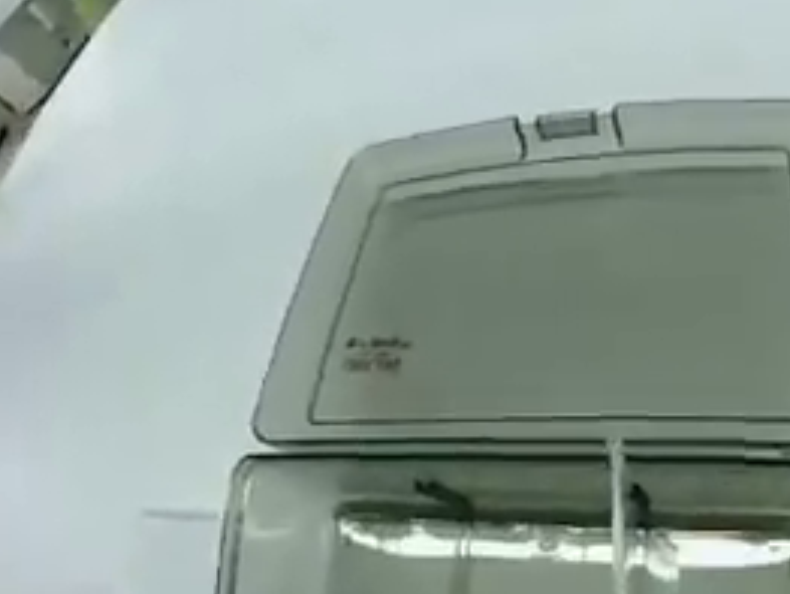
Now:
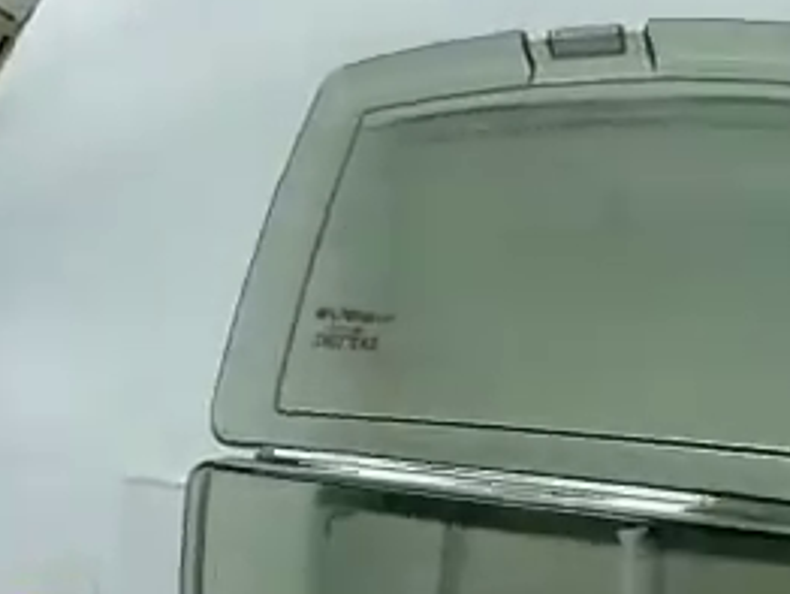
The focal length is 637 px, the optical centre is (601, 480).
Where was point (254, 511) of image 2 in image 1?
[286, 509]
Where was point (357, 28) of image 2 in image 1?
[369, 122]
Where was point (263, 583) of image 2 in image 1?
[289, 582]
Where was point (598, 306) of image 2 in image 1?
[584, 333]
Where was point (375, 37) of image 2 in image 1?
[386, 130]
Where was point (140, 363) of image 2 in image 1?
[169, 409]
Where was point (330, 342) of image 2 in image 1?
[358, 365]
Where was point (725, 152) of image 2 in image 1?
[681, 208]
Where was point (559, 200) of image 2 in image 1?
[549, 254]
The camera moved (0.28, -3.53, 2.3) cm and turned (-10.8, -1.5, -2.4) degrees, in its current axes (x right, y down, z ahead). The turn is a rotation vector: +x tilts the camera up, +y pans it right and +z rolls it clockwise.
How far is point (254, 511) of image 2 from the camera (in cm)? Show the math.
Same point in image 1: (286, 509)
Lens distortion: too large to triangulate
Depth ≈ 15.0 cm
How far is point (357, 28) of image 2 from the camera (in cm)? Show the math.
Same point in image 1: (369, 122)
Lens distortion: too large to triangulate
Depth ≈ 18.8 cm
